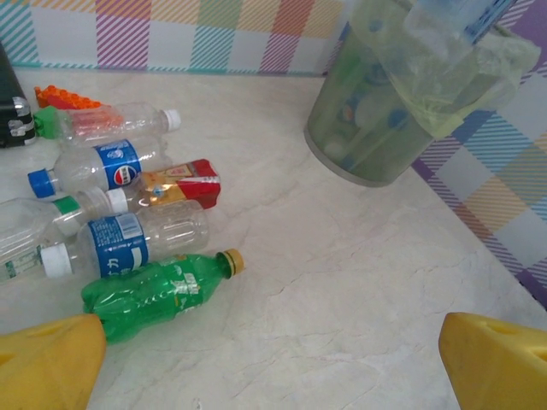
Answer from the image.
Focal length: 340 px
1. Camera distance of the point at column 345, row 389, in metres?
It's roughly 0.367 metres from the lens.
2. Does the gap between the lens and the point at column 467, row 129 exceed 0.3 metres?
Yes
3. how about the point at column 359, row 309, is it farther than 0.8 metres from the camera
No
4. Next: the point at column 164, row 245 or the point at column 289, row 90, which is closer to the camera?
That would be the point at column 164, row 245.
